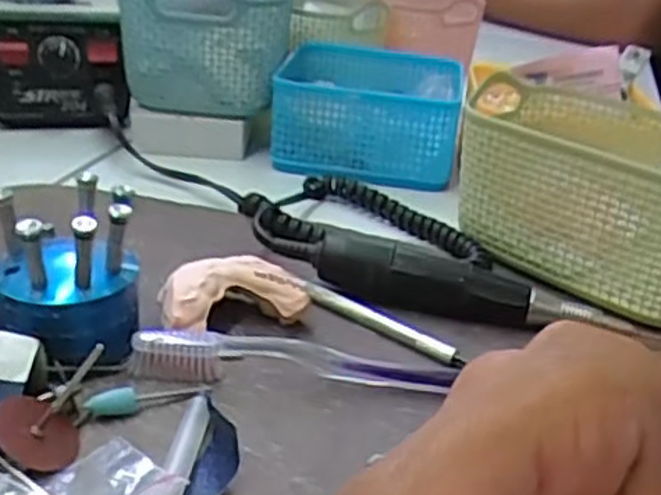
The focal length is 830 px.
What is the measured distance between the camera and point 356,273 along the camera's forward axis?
16.05 inches

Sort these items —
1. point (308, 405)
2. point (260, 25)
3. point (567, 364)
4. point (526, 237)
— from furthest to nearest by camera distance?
point (260, 25) → point (526, 237) → point (308, 405) → point (567, 364)

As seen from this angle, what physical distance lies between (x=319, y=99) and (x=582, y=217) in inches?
7.79

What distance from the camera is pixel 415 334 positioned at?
0.38 meters

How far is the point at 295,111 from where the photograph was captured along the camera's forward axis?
21.50 inches

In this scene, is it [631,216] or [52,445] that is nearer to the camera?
[52,445]

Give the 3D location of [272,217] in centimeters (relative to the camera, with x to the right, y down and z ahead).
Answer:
(-3.3, -1.7, 47.0)

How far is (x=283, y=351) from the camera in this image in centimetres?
34.5

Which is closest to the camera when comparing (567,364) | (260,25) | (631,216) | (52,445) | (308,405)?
(567,364)

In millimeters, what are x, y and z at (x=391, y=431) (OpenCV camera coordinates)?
(24, 73, 330)

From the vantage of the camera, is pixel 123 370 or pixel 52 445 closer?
pixel 52 445

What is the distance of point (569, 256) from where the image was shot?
431 millimetres

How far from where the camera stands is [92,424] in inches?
12.46

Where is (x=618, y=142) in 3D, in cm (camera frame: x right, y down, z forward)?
(17.6, -6.4, 50.6)

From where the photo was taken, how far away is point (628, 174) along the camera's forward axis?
0.39 m

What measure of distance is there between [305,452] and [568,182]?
0.20 meters

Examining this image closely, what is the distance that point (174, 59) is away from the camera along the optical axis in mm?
541

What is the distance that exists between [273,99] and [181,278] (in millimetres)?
223

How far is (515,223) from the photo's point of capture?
1.465 feet

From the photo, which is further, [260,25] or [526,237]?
[260,25]

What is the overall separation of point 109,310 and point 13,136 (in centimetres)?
29.9

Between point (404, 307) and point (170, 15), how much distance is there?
249mm

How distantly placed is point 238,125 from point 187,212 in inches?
3.72
